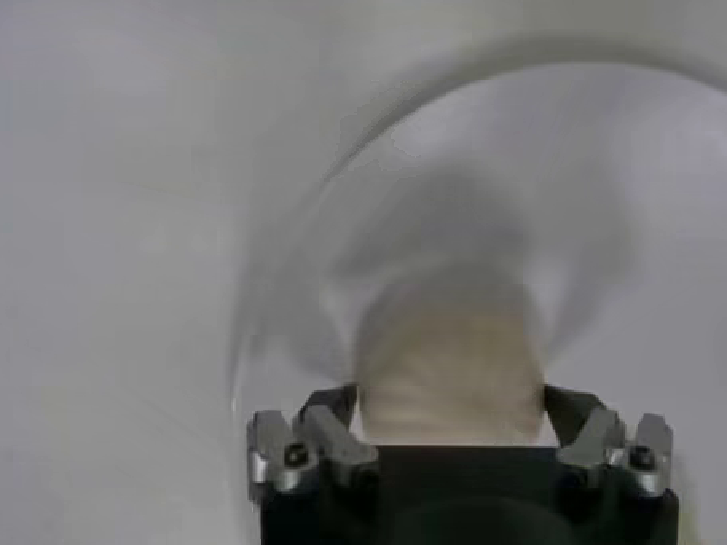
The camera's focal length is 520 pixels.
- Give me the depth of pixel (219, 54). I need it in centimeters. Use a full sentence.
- From where the picture was taken, pixel (219, 54) is about 24.3 cm away.
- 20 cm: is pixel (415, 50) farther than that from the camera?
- Yes.
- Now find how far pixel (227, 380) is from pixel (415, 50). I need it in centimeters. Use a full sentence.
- The direct distance between pixel (415, 50) and pixel (227, 380) works out to 17.4 cm.
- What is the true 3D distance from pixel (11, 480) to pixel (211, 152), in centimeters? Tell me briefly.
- From pixel (11, 480) to pixel (211, 152) it is 17.0 cm.
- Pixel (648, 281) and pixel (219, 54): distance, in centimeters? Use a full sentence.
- A string stretched from pixel (648, 281) to pixel (219, 54) would measure 22.4 cm.
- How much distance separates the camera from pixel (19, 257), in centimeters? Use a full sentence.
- As far as I can tell, pixel (19, 257) is 24.7 cm from the camera.
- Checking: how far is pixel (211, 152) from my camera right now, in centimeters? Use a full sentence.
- As far as I can tell, pixel (211, 152) is 24.4 cm from the camera.
